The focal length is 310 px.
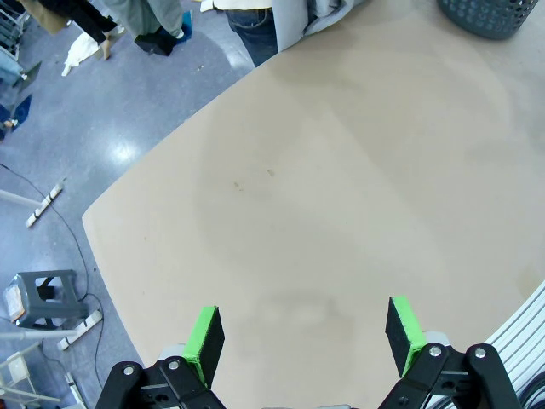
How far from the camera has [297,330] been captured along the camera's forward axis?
1.341ft

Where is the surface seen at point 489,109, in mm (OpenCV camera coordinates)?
(359, -163, 398)

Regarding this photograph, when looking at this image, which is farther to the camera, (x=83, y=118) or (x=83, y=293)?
(x=83, y=118)

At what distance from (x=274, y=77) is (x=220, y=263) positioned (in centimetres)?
32.4

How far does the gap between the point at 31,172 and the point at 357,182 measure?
8.359ft

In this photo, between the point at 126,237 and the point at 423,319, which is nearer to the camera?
the point at 423,319

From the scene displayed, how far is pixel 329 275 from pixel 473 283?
0.211 meters

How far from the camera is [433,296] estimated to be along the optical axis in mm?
371

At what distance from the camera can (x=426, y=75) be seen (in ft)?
1.431

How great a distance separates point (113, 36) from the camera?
196.3cm

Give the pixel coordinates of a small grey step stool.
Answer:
(37,299)

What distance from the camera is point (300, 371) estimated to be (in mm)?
395

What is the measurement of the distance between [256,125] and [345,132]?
0.144m

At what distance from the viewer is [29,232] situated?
1.810 meters

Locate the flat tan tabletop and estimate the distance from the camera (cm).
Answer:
(341, 170), 44.1 cm

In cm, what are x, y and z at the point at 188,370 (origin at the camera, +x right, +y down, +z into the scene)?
(-2.7, 5.3, 8.8)

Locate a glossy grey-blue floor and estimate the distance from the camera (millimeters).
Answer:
(129, 111), 1740 millimeters

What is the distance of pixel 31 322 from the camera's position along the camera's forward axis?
123.4 centimetres

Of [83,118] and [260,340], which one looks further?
[83,118]

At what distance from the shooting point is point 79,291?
1.577 m
